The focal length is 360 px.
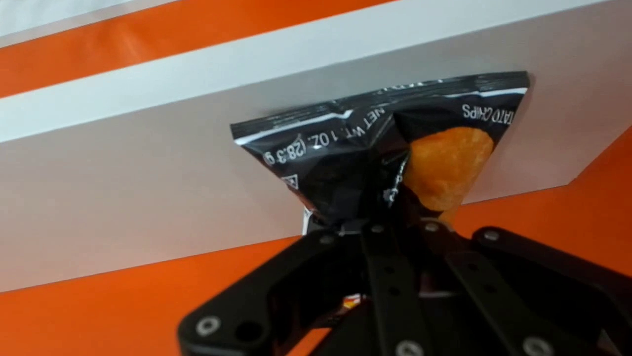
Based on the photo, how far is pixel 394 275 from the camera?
0.093m

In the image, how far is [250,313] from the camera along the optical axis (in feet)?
0.282

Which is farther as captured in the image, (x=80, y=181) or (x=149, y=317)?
(x=149, y=317)

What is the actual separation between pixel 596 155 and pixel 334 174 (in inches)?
8.30

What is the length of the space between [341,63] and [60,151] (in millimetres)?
131

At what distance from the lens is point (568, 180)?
28.4cm

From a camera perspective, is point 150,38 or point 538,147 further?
point 150,38

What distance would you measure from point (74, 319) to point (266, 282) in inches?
12.32

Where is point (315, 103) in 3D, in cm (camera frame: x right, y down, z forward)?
(-0.2, -2.9, 14.8)

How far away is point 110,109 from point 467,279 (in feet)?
0.475

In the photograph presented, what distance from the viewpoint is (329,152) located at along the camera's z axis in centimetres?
13.8

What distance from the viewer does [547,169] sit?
0.844 ft

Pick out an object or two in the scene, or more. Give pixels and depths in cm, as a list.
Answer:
- snack packet (356, 143): 13.7 cm

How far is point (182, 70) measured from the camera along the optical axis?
14.5cm

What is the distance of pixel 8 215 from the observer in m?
0.208

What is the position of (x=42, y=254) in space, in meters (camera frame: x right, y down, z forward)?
(-0.205, 0.060, 0.267)

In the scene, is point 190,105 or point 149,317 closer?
point 190,105

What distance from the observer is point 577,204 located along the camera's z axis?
11.39 inches
